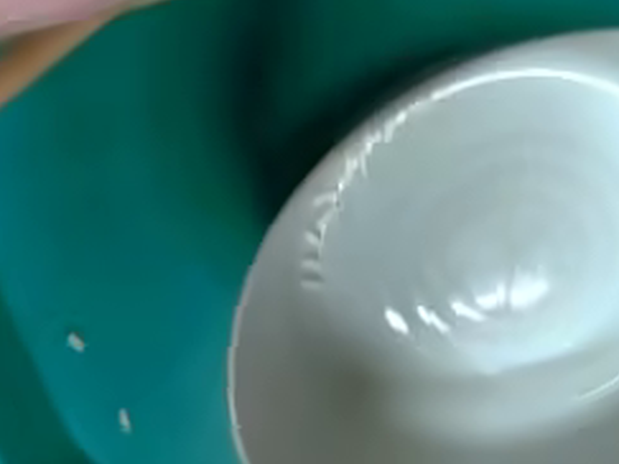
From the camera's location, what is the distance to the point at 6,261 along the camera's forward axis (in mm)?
179

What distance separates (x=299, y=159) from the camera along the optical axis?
0.171 metres

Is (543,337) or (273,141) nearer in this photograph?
(273,141)

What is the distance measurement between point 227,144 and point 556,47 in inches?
2.62

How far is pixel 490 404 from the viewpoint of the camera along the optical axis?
194 millimetres

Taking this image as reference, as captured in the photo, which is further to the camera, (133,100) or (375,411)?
(375,411)

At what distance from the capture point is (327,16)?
0.159m

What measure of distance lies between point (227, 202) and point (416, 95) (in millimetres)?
57

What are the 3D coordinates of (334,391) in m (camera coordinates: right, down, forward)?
(0.006, 0.034, 0.179)

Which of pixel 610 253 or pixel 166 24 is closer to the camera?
pixel 166 24

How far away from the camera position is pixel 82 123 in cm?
16.6

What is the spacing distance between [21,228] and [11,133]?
2.1 centimetres

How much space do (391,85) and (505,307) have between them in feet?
0.191

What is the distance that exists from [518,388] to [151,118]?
104 millimetres

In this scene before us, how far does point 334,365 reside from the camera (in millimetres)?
181

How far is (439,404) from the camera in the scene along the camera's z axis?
0.193 meters

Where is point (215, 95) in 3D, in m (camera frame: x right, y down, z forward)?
(-0.018, -0.027, 0.165)

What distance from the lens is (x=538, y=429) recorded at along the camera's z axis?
0.193 metres

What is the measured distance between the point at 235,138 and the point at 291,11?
0.028 meters

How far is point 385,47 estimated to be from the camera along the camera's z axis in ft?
0.530

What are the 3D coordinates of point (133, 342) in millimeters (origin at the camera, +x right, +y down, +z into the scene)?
(-40, 25, 189)
